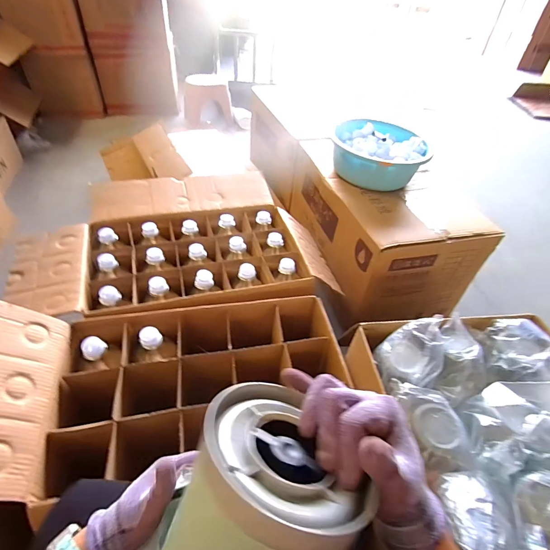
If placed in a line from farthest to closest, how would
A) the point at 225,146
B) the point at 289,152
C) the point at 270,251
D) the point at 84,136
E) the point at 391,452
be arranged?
the point at 84,136
the point at 225,146
the point at 289,152
the point at 270,251
the point at 391,452

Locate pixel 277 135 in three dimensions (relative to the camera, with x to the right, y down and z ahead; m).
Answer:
(0.010, -0.671, 1.665)

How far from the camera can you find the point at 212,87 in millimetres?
2454

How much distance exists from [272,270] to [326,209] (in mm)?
404

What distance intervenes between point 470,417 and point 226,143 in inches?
76.73

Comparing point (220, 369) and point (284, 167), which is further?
point (284, 167)

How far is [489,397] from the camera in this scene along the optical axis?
65.0 centimetres

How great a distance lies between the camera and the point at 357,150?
1199 mm

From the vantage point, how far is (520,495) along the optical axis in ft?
1.844

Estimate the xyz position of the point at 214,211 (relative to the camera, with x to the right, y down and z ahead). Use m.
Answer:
(-0.193, -0.202, 1.111)

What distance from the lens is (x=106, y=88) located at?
7.757 ft

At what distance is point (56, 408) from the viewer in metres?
0.661

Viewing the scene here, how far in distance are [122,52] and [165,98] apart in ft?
1.179

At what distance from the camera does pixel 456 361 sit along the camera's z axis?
2.316 feet

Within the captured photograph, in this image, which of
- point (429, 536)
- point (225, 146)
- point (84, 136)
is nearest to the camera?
point (429, 536)

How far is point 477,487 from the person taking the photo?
555 millimetres

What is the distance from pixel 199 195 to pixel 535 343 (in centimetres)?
100.4

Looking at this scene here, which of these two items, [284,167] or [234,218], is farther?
[284,167]

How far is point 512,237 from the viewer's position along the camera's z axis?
181.1cm

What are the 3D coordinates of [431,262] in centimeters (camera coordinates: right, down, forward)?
(47.9, -3.8, 106.5)

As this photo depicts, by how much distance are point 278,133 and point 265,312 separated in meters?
1.094

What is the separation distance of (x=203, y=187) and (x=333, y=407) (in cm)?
103.0

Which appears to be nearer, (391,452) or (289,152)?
(391,452)
